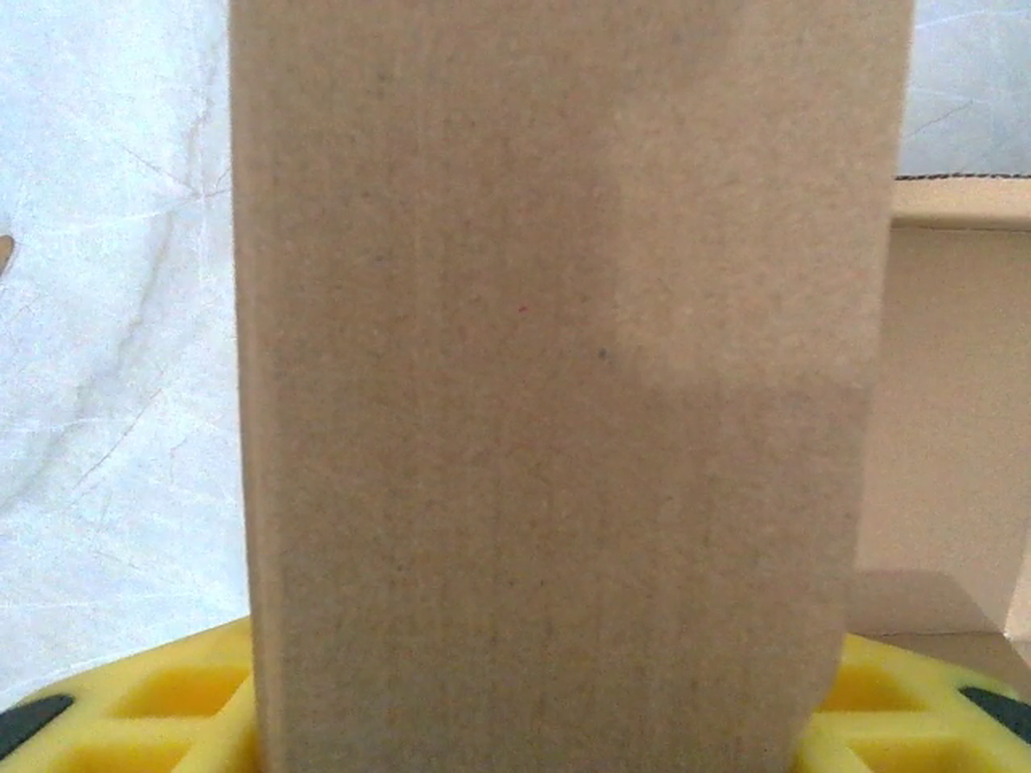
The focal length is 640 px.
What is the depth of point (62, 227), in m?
0.185
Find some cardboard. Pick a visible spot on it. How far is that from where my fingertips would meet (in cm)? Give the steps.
Where the fingertips would meet: at (511, 627), depth ≈ 9.3 cm
Cardboard: at (559, 245), depth ≈ 4.8 cm
Forward = object depth - fingertip depth = 4.8 - 9.3 = -4.5 cm
Right of the fingertips ≈ 0.3 cm
Down from the fingertips ≈ -4.6 cm
Total distance = sqrt(forward^2 + right^2 + down^2) = sqrt((-4.5)^2 + 0.3^2 + (-4.6)^2) = 6.4 cm
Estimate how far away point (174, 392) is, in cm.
19.4
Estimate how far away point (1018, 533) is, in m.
0.219
